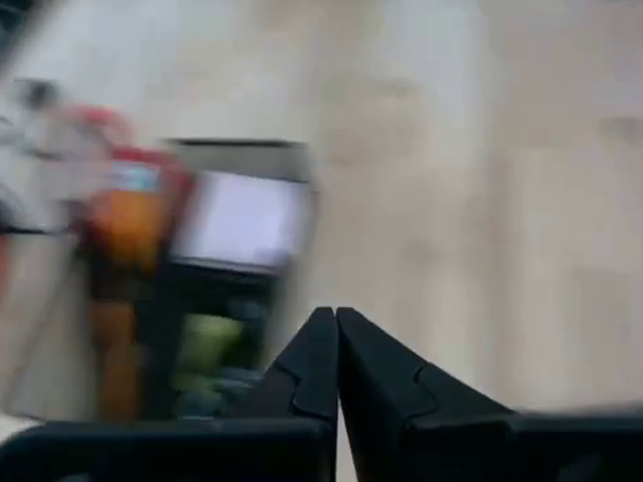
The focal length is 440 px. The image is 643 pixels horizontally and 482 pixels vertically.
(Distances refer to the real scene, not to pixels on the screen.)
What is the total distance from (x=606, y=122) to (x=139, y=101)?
419mm

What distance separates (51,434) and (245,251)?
29.2cm

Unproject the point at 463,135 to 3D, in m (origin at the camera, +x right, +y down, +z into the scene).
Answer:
(0.114, -0.085, 0.368)

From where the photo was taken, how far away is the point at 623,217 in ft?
1.03

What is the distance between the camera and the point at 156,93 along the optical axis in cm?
44.5

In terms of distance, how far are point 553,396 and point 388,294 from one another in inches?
4.43

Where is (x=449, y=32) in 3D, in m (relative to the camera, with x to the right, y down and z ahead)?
(0.122, -0.200, 0.432)

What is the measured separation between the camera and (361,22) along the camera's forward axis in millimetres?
458

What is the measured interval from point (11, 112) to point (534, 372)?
1.814ft

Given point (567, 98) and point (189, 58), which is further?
point (189, 58)

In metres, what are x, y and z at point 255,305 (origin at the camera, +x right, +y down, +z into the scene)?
(-0.045, 0.044, 0.300)

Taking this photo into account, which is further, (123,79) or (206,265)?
(123,79)

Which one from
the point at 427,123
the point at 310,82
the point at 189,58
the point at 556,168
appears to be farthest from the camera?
the point at 189,58

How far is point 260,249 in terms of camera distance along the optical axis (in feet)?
1.06

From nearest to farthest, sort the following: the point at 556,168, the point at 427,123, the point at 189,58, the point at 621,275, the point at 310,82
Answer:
the point at 621,275 < the point at 556,168 < the point at 427,123 < the point at 310,82 < the point at 189,58

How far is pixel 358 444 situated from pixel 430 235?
0.844 feet

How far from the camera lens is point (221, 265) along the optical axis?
315mm

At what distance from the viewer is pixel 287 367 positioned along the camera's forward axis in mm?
72

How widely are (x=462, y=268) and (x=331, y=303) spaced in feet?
0.30

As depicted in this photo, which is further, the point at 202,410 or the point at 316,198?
the point at 316,198

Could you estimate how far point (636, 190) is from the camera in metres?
0.32

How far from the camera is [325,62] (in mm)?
434

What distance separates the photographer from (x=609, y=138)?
0.35 metres
